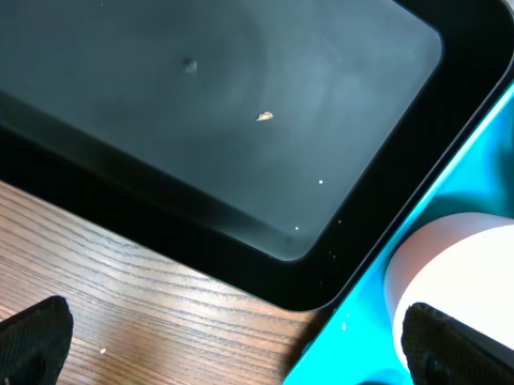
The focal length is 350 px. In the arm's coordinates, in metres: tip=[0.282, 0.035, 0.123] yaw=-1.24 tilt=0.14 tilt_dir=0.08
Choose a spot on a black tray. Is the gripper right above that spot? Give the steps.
Black tray: pixel (291, 263)
Going straight down, the gripper lands at: (230, 183)
Offset right in the picture ≈ 0.042 m
Offset up in the picture ≈ -0.058 m
Picture right, in the arm's axes = (cos(yaw), sin(yaw)) = (cos(-1.24), sin(-1.24)) = (0.325, -0.946)
Picture up, in the arm's axes = (-sin(yaw), cos(yaw)) = (0.946, 0.325)
Move = offset right × picture right + offset up × picture up = 0.042 × (0.325, -0.946) + (-0.058) × (0.946, 0.325) = (-0.041, -0.059) m
Target = tip + move = (0.282, 0.035) + (-0.041, -0.059) = (0.241, -0.024) m
Length of the move = √((-0.041)² + (-0.059)²) = 0.072 m
Lined up (within 0.02 m)? 0.072 ≥ 0.02, so no
